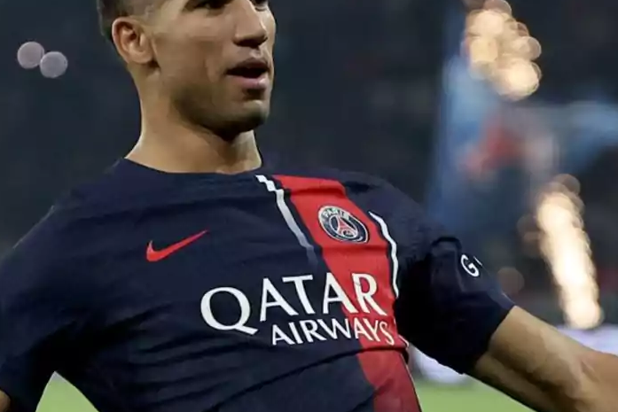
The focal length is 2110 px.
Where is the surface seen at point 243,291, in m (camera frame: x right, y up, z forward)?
(-0.09, -0.11, 2.81)

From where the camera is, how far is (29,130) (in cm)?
2760

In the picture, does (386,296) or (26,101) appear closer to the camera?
(386,296)

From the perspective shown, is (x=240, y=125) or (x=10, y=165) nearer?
(x=240, y=125)

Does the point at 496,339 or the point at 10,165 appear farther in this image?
the point at 10,165

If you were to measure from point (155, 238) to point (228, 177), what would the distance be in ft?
0.56

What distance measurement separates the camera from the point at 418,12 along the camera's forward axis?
28391mm

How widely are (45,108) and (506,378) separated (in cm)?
2506

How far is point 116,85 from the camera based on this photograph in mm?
27890

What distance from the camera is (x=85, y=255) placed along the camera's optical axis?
2.78 m

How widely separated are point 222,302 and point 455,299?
0.39 meters

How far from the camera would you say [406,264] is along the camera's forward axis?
9.80ft

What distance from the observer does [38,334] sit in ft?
8.96

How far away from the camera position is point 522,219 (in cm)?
2425

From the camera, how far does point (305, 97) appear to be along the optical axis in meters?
27.8

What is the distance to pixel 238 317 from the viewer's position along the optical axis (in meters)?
2.78

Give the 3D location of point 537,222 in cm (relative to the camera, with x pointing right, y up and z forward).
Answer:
(269, -20, 2474)

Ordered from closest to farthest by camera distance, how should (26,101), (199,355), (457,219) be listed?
(199,355) → (457,219) → (26,101)

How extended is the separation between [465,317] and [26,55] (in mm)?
25475

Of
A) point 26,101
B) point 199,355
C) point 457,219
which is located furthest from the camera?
point 26,101

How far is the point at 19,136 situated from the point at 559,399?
2484cm

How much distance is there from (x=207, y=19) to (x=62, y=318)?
1.54 feet

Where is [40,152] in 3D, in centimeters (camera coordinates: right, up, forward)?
(-346, 69, 2737)
